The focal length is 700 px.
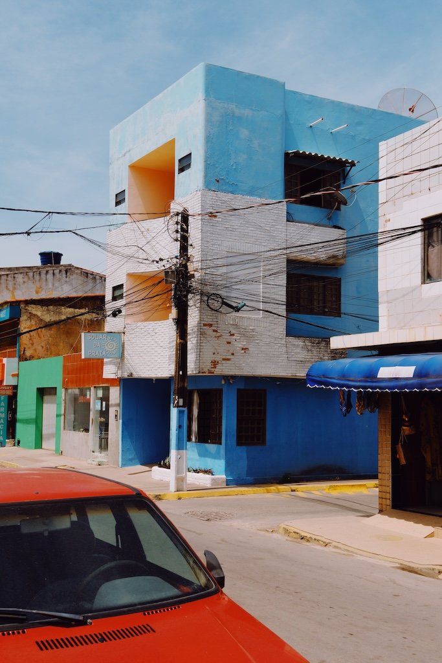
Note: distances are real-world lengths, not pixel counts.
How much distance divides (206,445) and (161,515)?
17.2 meters

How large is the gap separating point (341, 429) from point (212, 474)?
15.7ft

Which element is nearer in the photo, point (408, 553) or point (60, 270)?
point (408, 553)

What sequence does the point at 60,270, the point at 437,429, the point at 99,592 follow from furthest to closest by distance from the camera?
the point at 60,270 > the point at 437,429 > the point at 99,592

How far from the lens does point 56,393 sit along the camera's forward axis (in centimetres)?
3169

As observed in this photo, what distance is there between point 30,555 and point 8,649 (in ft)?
2.35

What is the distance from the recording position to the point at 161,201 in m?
26.0

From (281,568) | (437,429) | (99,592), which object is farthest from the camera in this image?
(437,429)

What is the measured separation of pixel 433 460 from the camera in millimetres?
13305

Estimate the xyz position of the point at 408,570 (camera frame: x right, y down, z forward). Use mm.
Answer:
(2755, 3513, 10273)

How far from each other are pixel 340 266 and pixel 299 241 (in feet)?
6.28

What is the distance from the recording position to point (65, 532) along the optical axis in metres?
4.00

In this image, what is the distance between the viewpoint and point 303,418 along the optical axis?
22.3m

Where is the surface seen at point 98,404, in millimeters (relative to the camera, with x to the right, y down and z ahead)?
(-4670, 2780, 26625)

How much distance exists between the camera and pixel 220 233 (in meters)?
20.8

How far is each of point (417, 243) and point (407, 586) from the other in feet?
22.7

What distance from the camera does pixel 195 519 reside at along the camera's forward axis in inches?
577

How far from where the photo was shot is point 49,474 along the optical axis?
4648 mm

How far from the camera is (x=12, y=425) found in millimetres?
36906

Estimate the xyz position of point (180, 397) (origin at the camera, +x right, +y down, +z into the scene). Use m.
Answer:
(-1.07, 1.75, 18.61)

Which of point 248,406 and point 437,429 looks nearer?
point 437,429

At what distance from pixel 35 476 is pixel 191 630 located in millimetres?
1585

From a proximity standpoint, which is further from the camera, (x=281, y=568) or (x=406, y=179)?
(x=406, y=179)
